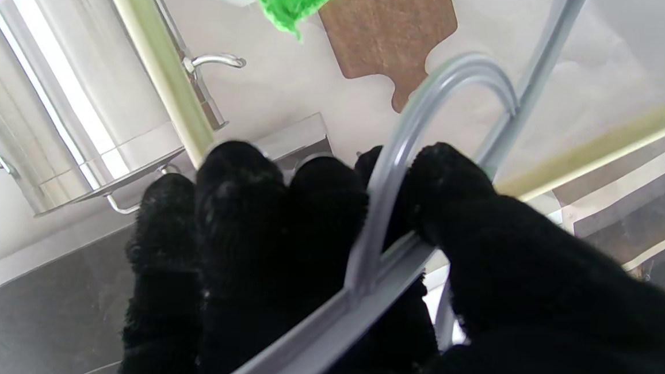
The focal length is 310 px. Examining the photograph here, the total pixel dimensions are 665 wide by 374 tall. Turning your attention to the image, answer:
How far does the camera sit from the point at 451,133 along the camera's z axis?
44.1 cm

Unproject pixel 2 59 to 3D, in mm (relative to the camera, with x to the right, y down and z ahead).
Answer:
(-385, -149, 351)

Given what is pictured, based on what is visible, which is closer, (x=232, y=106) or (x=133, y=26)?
(x=133, y=26)

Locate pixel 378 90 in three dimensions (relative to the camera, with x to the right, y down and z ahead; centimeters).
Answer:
(5.9, -12.4, 40.8)

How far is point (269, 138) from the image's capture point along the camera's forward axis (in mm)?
393

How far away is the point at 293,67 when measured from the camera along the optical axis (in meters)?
0.384

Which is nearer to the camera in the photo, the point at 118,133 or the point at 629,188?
the point at 118,133

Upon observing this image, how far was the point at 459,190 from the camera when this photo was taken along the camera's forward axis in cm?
7.6

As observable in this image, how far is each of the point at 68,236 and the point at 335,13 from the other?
442 millimetres

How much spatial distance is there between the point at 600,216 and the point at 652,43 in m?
0.257

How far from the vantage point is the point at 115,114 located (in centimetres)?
37.1

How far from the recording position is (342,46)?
38.8 centimetres

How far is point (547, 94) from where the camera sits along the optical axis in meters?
0.442

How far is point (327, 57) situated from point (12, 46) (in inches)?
14.39

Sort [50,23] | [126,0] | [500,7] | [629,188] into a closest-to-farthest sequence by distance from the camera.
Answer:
1. [126,0]
2. [50,23]
3. [500,7]
4. [629,188]

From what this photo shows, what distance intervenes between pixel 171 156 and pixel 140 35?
0.275m

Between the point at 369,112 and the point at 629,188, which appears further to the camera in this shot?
the point at 629,188

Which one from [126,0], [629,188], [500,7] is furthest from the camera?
[629,188]

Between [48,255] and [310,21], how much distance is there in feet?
1.486

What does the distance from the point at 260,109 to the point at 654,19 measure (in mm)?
559

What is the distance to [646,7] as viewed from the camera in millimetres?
441

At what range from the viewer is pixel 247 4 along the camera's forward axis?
36.0 centimetres

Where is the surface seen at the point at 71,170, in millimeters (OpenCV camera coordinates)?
(-328, -21, 383)
